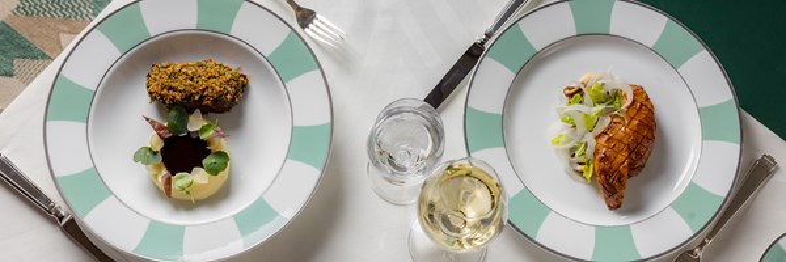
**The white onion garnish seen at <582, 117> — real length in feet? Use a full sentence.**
The physical length of the white onion garnish seen at <582, 117> comes to roughly 0.3 feet.

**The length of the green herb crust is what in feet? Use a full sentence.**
The true length of the green herb crust, not its pixel size, is 0.3 feet.

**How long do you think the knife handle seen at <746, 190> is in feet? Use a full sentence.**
The overall length of the knife handle seen at <746, 190> works out to 0.3 feet.

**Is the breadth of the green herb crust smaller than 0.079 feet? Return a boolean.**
False

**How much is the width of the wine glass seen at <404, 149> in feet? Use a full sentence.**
The wine glass seen at <404, 149> is roughly 0.2 feet across.

